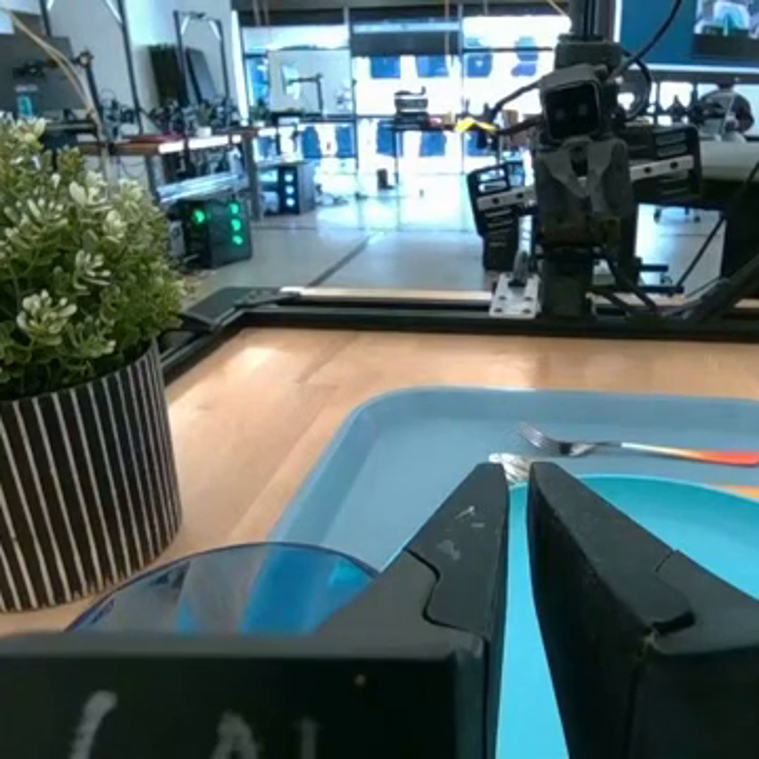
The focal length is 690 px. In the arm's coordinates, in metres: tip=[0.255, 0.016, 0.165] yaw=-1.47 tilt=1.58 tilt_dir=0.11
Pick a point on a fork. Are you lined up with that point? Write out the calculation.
Fork: pixel (557, 445)
Going straight down, the gripper lands: below the picture
Offset right in the picture ≈ 0.057 m
Offset up in the picture ≈ 0.360 m
Picture right, in the arm's axes = (cos(yaw), sin(yaw)) = (cos(-1.47), sin(-1.47)) = (0.101, -0.995)
Picture up, in the arm's axes = (-sin(yaw), cos(yaw)) = (0.995, 0.101)
Move = offset right · picture right + offset up · picture up = 0.057 · (0.101, -0.995) + 0.360 · (0.995, 0.101) = (0.364, -0.020) m
Target = tip + move = (0.255, 0.016) + (0.364, -0.020) = (0.619, -0.004) m
Distance to move = √(0.364² + (-0.020)²) = 0.365 m
Lined up (within 0.02 m)? 0.365 ≥ 0.02, so no
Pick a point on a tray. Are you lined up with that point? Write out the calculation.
Tray: pixel (412, 441)
Going straight down, the gripper lands: below the picture
Offset right in the picture ≈ -0.051 m
Offset up in the picture ≈ 0.370 m
Picture right, in the arm's axes = (cos(yaw), sin(yaw)) = (cos(-1.47), sin(-1.47)) = (0.101, -0.995)
Picture up, in the arm's axes = (-sin(yaw), cos(yaw)) = (0.995, 0.101)
Move = offset right · picture right + offset up · picture up = -0.051 · (0.101, -0.995) + 0.370 · (0.995, 0.101) = (0.363, 0.088) m
Target = tip + move = (0.255, 0.016) + (0.363, 0.088) = (0.618, 0.104) m
Distance to move = √(0.363² + 0.088²) = 0.374 m
Lined up (within 0.02 m)? 0.374 ≥ 0.02, so no
